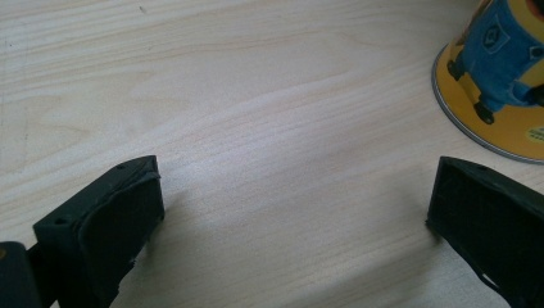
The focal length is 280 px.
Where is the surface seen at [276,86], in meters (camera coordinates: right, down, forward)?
(0.003, -0.029, 0.122)

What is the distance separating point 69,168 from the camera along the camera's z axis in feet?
0.336

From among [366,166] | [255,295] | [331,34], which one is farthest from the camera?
[331,34]

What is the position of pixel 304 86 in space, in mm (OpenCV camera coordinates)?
(15, -29, 122)

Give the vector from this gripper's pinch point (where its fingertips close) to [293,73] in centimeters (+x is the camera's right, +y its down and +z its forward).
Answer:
(-0.1, -4.3, 1.3)

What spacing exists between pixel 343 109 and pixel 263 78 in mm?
37

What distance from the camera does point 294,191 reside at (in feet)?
0.327

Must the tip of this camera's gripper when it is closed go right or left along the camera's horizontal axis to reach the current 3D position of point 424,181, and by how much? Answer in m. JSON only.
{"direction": "right", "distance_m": 0.046}

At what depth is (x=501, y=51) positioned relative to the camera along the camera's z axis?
0.090 meters

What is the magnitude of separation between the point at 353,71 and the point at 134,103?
0.097 meters

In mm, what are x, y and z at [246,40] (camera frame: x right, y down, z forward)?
(-12, -55, 135)

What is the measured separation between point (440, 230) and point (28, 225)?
0.136 m

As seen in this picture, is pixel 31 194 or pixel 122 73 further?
pixel 122 73

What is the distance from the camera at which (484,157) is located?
0.353 feet

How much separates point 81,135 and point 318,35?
115 mm

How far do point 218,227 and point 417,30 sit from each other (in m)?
0.135

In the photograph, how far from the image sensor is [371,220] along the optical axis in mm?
95

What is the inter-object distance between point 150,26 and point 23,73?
0.059 m

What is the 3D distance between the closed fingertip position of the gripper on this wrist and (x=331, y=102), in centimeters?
3.3

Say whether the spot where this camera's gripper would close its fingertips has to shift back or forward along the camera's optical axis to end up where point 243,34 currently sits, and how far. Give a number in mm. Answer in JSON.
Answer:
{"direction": "forward", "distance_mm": 24}

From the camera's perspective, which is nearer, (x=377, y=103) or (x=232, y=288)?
(x=232, y=288)

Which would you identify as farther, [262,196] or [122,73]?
[122,73]

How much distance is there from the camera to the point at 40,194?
98mm

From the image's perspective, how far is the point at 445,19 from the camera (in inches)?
5.65

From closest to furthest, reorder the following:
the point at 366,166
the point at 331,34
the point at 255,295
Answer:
1. the point at 255,295
2. the point at 366,166
3. the point at 331,34

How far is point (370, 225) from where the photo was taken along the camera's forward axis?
95 millimetres

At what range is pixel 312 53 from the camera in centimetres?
13.2
